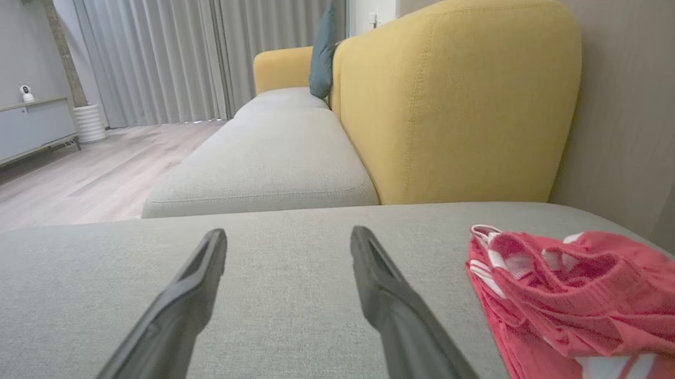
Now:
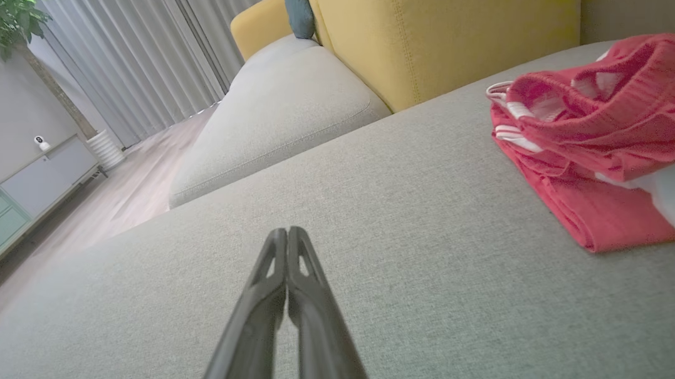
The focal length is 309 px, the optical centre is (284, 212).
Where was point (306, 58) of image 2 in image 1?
[315, 117]
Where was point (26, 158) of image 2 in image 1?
[3, 103]
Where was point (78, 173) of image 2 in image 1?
[51, 137]
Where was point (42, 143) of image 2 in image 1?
[27, 94]
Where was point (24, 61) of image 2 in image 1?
[43, 11]
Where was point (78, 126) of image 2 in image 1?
[71, 91]
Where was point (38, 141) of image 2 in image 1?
[23, 91]
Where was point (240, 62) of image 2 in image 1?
[251, 94]
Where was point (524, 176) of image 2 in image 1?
[485, 314]
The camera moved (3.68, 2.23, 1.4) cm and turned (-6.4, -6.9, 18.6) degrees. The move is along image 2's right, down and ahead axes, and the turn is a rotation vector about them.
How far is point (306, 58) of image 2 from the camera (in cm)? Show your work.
Same point in image 1: (315, 117)
Lens distortion: small
Corrected for the turn = (315, 117) rotated by (6.4, 6.9, -18.6) degrees = (315, 65)
Disparity in x = 315 - 306 = 9 px, too small to triangulate
Estimated depth: about 122.7 cm
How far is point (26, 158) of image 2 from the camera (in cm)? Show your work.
Same point in image 1: (3, 103)
Lens distortion: too large to triangulate
Estimated depth: about 261.5 cm
